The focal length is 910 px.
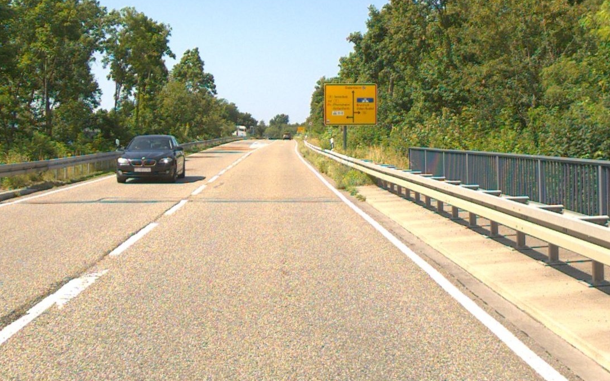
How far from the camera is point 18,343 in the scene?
645 centimetres

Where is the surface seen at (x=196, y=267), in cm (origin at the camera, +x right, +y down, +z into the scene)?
(-120, 80, 1013)

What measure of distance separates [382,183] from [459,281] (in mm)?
16393

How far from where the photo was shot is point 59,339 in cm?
654

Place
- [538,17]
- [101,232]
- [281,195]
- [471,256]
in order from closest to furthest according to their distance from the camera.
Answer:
[471,256]
[101,232]
[281,195]
[538,17]

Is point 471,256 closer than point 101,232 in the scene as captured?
Yes

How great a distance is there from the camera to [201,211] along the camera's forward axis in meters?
17.3

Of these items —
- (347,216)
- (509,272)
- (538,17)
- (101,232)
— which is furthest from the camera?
(538,17)

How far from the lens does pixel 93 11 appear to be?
71212 millimetres

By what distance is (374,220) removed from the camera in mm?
15722

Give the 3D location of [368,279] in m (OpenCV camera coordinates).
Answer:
(0.65, 0.87, 9.42)

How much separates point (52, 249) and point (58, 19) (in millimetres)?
41530

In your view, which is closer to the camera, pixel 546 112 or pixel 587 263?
pixel 587 263

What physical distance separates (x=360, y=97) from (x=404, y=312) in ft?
164

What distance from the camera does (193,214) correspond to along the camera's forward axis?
16604 mm

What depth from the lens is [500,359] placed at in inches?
240

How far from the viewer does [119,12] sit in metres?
73.8

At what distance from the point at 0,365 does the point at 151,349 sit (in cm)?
99

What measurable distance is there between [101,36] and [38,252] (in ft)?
204

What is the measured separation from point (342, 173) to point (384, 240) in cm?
1649

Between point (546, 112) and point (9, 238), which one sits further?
point (546, 112)

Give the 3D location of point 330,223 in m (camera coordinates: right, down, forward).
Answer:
(0.42, 0.52, 15.23)

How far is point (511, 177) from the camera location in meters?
15.4
